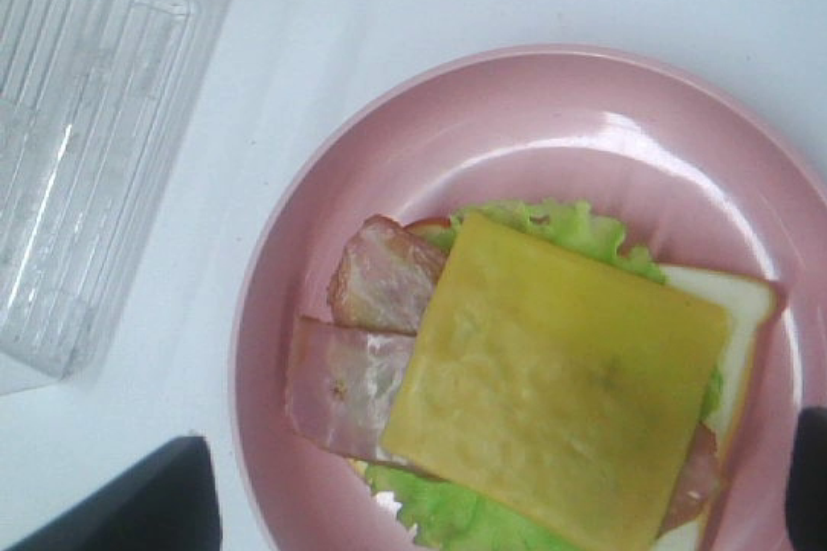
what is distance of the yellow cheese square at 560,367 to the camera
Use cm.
22.0cm
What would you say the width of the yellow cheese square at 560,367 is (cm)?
8.4cm
